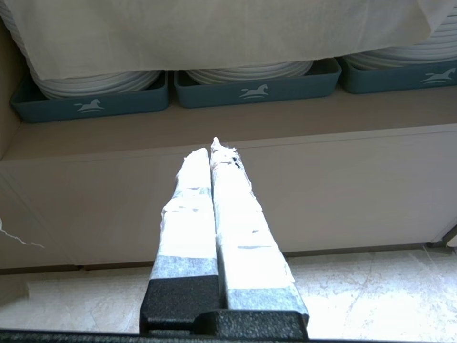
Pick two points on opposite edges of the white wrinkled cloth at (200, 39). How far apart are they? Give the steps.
Physical size ≈ 54.1 cm
Edges: (23, 39), (423, 39)
Apparent size = 423 − 23 = 400 px
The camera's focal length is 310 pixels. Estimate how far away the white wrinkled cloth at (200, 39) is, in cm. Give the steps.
Depth = focal length × physical size ÷ apparent size = 310 × 54.1 ÷ 400 = 41.9 cm
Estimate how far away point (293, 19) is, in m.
0.381
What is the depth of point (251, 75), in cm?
46.6
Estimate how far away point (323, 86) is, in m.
0.475
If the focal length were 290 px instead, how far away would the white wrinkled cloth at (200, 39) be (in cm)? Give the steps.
Depth = focal length × physical size ÷ apparent size = 290 × 54.1 ÷ 400 = 39.2 cm
